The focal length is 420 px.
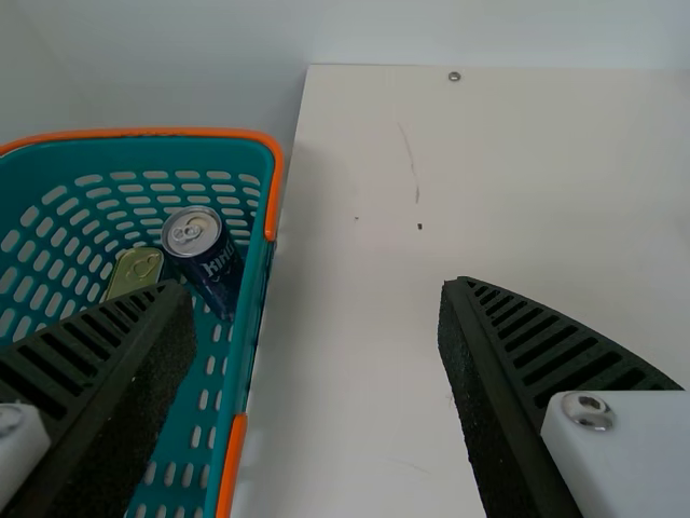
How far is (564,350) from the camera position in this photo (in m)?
0.084

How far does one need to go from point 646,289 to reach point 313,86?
0.384 meters

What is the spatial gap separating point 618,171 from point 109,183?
515 millimetres

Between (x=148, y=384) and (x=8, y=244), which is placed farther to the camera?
(x=8, y=244)

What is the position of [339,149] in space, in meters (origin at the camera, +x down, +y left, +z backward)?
(-0.105, 0.006, -0.431)

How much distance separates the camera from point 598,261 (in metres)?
0.355

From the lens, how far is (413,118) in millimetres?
448

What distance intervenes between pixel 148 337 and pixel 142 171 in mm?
389

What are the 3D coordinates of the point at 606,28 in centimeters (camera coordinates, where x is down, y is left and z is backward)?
(-23.5, -27.4, -43.6)

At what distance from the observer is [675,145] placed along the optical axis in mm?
414

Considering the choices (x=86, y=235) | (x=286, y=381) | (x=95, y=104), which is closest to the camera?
(x=286, y=381)

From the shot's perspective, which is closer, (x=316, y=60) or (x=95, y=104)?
(x=316, y=60)

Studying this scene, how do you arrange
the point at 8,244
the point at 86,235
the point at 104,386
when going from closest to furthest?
1. the point at 104,386
2. the point at 8,244
3. the point at 86,235

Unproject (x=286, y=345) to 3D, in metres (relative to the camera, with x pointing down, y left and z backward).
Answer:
(0.073, 0.046, -0.331)

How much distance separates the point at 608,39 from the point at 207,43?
0.443 meters

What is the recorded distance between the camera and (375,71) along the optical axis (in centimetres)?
48.7

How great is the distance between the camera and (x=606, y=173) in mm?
401

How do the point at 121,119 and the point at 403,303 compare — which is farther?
the point at 121,119

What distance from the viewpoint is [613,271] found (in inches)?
13.78

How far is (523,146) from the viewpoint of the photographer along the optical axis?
42.2cm

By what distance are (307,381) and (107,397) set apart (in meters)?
0.251

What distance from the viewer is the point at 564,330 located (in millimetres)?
90

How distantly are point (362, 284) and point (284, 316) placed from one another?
0.231 feet
